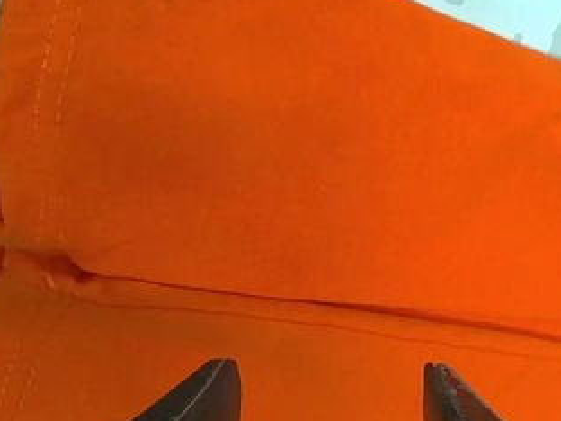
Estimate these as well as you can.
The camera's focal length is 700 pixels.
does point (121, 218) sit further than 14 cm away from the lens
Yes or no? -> yes
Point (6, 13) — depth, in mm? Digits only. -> 188
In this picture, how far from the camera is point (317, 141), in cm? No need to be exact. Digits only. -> 23
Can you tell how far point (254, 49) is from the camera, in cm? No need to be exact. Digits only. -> 22
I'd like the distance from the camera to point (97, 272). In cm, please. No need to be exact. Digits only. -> 21
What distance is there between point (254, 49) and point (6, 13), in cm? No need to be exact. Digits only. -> 7
